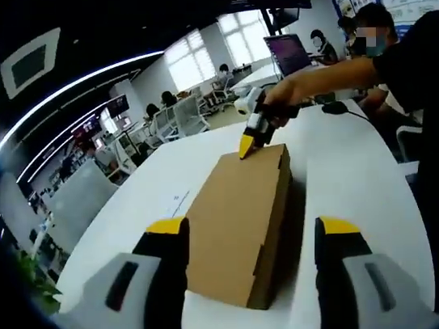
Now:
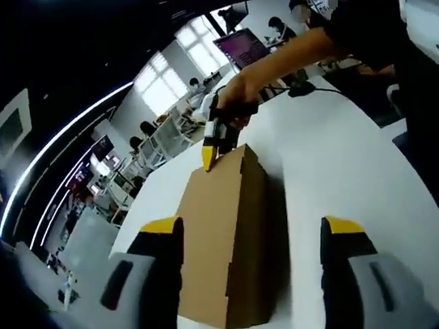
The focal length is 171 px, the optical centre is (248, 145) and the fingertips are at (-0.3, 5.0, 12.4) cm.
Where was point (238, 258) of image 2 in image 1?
[267, 244]
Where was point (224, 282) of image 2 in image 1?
[253, 262]
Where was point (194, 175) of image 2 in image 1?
[224, 158]
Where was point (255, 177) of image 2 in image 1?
[286, 176]
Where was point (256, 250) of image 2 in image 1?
[274, 242]
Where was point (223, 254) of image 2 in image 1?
[254, 237]
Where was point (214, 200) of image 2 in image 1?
[247, 187]
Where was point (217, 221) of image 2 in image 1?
[250, 208]
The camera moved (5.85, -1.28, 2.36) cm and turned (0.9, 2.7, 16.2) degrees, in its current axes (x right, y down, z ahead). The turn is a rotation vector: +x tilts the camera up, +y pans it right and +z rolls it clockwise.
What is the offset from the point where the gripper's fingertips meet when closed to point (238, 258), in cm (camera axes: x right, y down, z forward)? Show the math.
Same point in image 1: (267, 244)
Lens distortion: too large to triangulate
Depth by eye ≈ 16.6 cm
Right of the camera ≈ -1.1 cm
Down from the camera ≈ 13.1 cm
Offset = (right, down, depth) − fingertips = (-1.1, 13.1, 16.6) − (-0.3, 5.0, 12.4) = (-0.8, 8.1, 4.2) cm
Between the fingers? no
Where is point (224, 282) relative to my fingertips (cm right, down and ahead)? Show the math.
Same point in image 1: (253, 262)
Lens distortion: too large to triangulate
Depth by eye ≈ 13.3 cm
Right of the camera ≈ -2.5 cm
Down from the camera ≈ 14.2 cm
Offset = (right, down, depth) − fingertips = (-2.5, 14.2, 13.3) − (-0.3, 5.0, 12.4) = (-2.2, 9.2, 0.9) cm
Between the fingers? no
